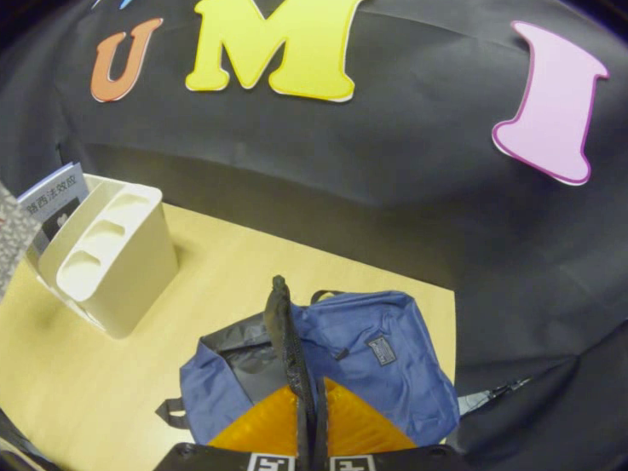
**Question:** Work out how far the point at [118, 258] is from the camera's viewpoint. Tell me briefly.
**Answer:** The scene depth at the point at [118, 258] is 341 mm.

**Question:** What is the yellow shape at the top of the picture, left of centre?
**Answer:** It is a large yellow letter M.

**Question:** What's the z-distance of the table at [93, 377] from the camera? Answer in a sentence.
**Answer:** The camera is separated from the table at [93, 377] by 318 mm.

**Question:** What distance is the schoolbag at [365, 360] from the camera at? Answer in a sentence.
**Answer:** Relative to the camera, the schoolbag at [365, 360] sits at a depth of 381 mm.

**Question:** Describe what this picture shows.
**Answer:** A gripper with orange fingers is over a blue backpack on a pale wooden table, with a cream holder containing a book to the left and colourful letters on a black backdrop behind.

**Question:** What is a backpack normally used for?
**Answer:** It is used for carrying belongings on your back.

